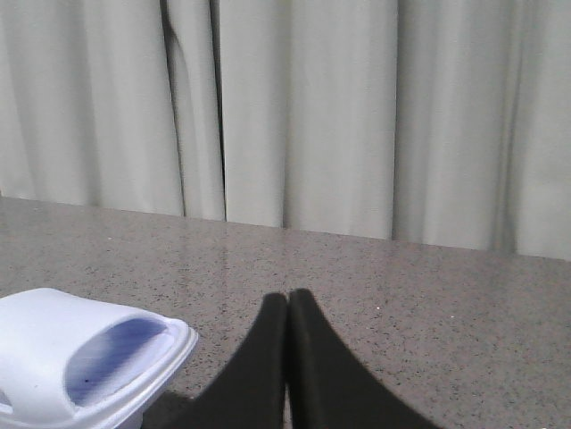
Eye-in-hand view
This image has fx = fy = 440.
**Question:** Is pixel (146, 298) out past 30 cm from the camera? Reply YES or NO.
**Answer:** YES.

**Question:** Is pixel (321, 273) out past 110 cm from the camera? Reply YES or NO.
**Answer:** NO.

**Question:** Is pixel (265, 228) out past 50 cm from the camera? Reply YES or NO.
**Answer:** YES.

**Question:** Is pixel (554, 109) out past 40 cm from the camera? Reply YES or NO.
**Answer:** YES.

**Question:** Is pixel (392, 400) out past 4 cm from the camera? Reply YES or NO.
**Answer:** YES.

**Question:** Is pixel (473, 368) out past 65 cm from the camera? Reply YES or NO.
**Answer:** NO.

